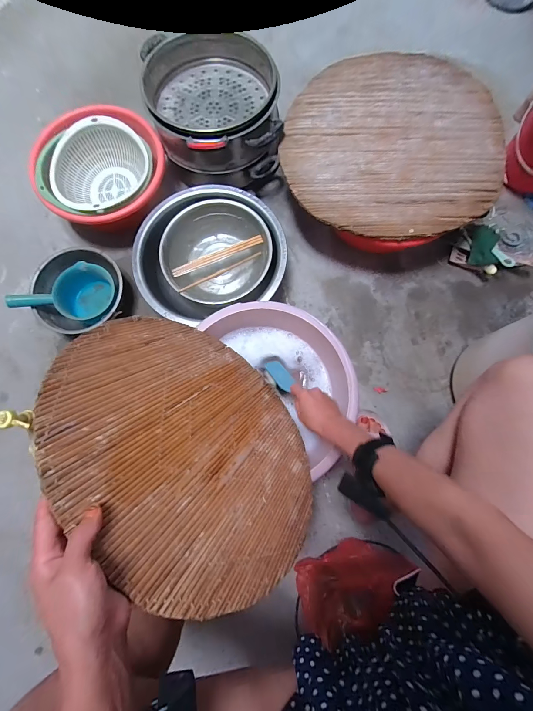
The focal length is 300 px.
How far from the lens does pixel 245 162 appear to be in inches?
30.33

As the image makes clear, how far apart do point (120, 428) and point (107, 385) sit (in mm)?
60

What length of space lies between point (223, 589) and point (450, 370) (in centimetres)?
67.8

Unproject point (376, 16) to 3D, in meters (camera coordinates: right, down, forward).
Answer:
(0.360, -1.108, 0.968)

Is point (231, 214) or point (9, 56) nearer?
point (231, 214)

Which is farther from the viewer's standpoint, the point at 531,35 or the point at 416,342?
the point at 531,35

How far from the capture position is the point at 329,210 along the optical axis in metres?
0.648

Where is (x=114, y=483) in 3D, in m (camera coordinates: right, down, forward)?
(-0.161, 0.135, 0.313)

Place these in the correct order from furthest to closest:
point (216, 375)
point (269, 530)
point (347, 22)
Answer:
point (347, 22) → point (216, 375) → point (269, 530)

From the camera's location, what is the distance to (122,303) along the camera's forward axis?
2.443 ft

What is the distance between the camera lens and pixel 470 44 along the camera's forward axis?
0.933 metres

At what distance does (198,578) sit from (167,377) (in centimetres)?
25.7

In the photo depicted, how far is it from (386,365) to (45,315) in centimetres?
84.0

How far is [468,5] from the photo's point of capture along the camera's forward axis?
95.6cm

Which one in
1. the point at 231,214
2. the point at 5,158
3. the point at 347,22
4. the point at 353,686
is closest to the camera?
the point at 353,686

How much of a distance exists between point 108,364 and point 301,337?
41.2cm

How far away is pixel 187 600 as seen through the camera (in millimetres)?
295

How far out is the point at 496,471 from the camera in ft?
1.183

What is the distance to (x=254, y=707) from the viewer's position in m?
0.317

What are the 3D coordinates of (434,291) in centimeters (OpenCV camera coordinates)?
(44.4, -16.8, 78.1)

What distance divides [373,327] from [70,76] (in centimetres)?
120.8

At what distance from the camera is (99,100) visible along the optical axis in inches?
35.05

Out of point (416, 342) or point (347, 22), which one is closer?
point (416, 342)
